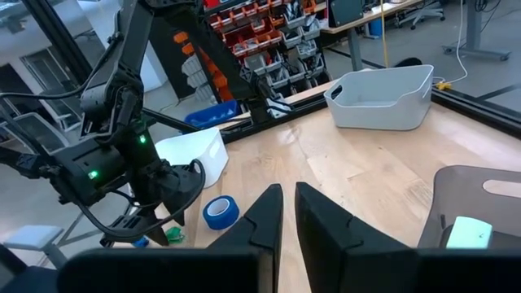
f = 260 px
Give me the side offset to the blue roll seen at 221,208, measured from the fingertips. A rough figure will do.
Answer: Left 8 cm
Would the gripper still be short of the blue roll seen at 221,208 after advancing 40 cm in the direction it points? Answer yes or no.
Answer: No
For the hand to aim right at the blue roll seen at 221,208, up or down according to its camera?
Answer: Down
